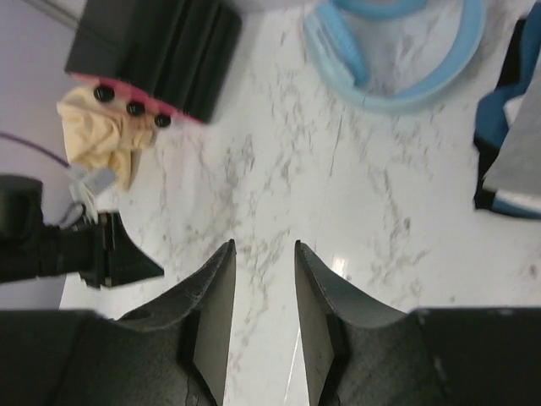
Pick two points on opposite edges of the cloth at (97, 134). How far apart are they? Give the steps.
Actual span ≈ 13.9 cm
Opposite edges: (82, 166), (114, 103)
Span in pixels = √((114 − 82)² + (166 − 103)²) = 71 px
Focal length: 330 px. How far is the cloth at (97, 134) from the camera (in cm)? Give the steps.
Distance = focal length × actual span / span in pixels = 330 × 13.9 / 71 = 64.6 cm
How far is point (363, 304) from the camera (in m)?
0.080
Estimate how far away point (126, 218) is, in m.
0.678
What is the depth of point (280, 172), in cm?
50.4
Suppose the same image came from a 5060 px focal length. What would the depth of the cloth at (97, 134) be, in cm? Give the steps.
Distance = focal length × actual span / span in pixels = 5060 × 13.9 / 71 = 990.6 cm
